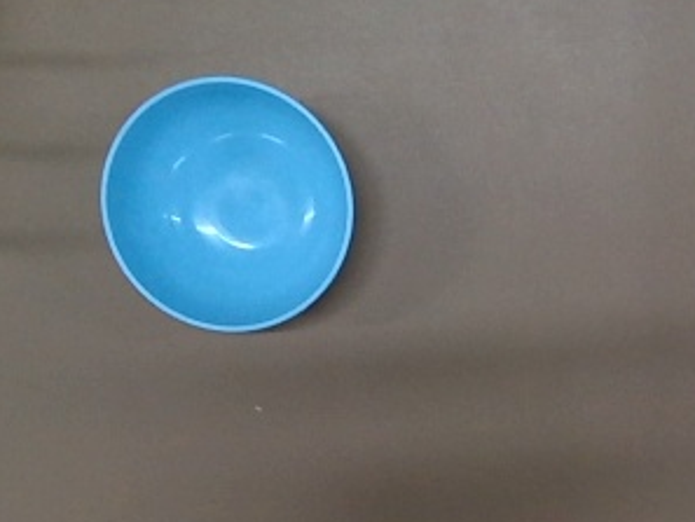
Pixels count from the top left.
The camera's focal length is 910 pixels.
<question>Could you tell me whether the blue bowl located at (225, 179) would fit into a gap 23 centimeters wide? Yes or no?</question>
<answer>yes</answer>
